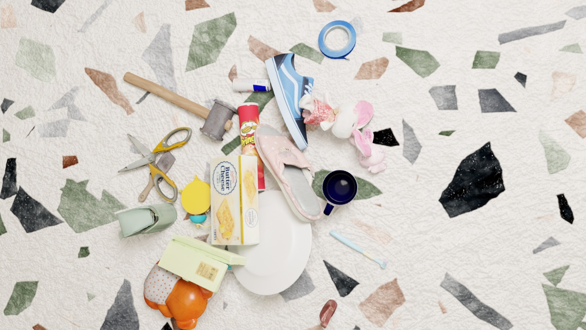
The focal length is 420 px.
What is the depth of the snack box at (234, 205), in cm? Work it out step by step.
Opposite edges: (235, 155), (235, 245)
Physical size parallel to the image plane ~ 21.2 cm
Size in pixels = 245 - 155 = 90 px
Depth = focal length * physical size / size in pixels = 420 * 21.2 / 90 = 98.9 cm
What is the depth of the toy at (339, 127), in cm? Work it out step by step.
Opposite edges: (298, 106), (373, 106)
Physical size parallel to the image plane ~ 17.0 cm
Size in pixels = 373 - 298 = 75 px
Depth = focal length * physical size / size in pixels = 420 * 17.0 / 75 = 95.2 cm
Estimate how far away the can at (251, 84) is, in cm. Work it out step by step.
Opposite edges: (232, 85), (270, 85)
Physical size parallel to the image plane ~ 9.6 cm
Size in pixels = 270 - 232 = 38 px
Depth = focal length * physical size / size in pixels = 420 * 9.6 / 38 = 106.1 cm
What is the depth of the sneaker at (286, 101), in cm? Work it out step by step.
Opposite edges: (275, 55), (306, 148)
Physical size parallel to the image plane ~ 23.4 cm
Size in pixels = sqrt((306 - 275)**2 + (148 - 55)**2) = 98 px
Depth = focal length * physical size / size in pixels = 420 * 23.4 / 98 = 100.3 cm
